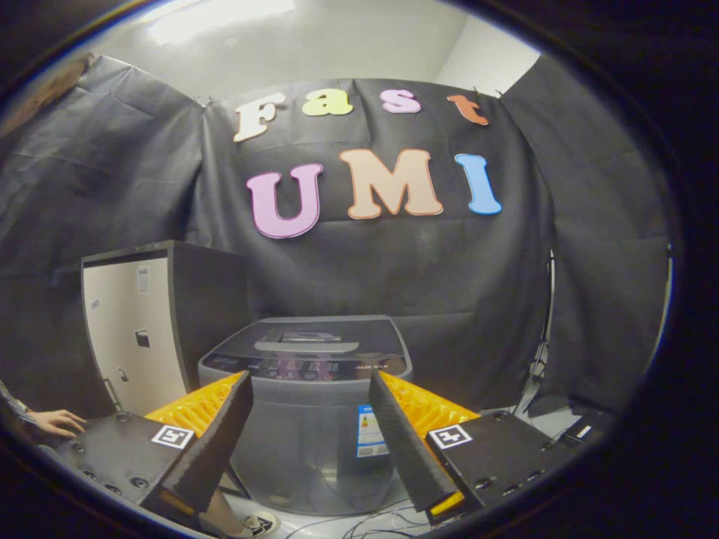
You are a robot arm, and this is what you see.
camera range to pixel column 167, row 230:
0.671 metres
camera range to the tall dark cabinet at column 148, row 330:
0.299 metres
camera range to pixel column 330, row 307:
0.777 metres
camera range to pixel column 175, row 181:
0.684 metres
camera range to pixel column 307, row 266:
0.783 metres
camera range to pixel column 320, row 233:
0.788 metres
